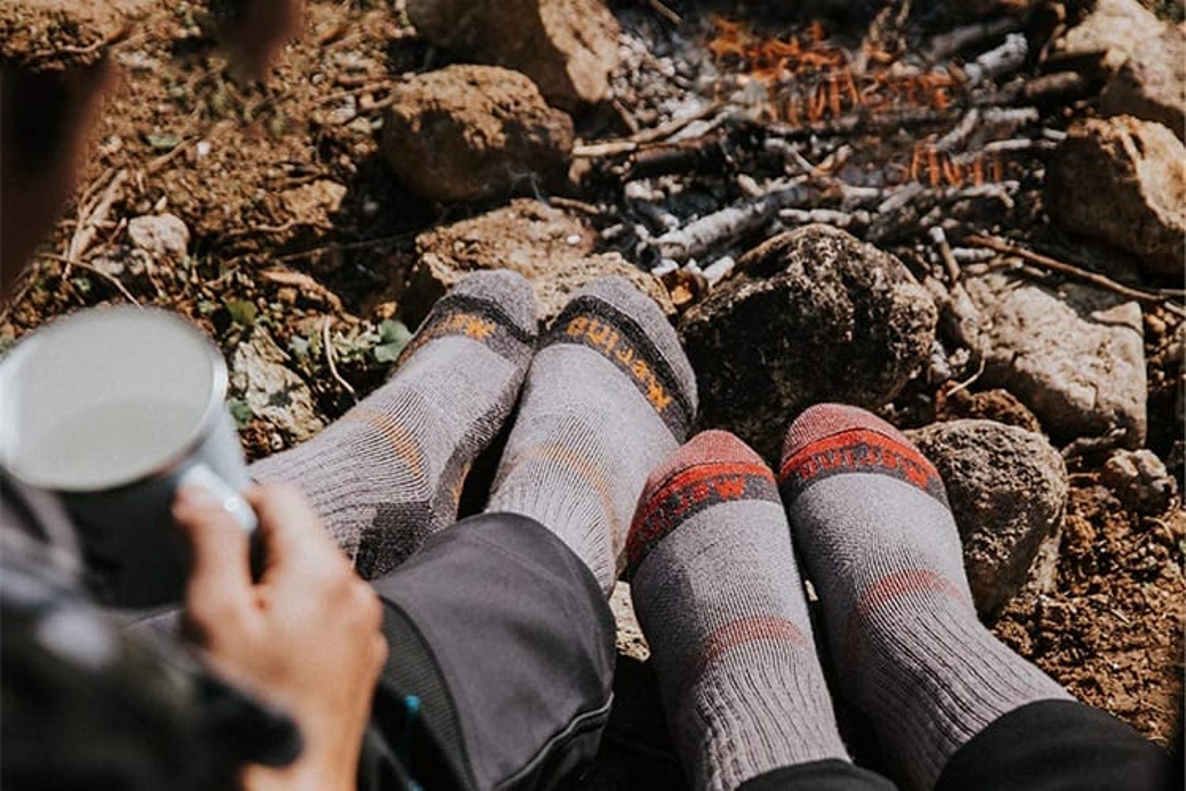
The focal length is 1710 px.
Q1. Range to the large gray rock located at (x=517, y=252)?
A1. about 1.22 meters

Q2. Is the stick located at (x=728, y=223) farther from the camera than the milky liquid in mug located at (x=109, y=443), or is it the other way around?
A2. the stick

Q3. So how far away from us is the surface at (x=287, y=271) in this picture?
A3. about 1.20 meters

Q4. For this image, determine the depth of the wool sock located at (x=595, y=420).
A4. about 1.10 meters

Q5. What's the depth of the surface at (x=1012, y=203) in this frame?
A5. about 1.26 meters

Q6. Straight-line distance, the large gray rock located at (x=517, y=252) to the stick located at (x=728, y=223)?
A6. about 0.15 meters

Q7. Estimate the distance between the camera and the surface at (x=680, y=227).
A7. about 1.23 meters

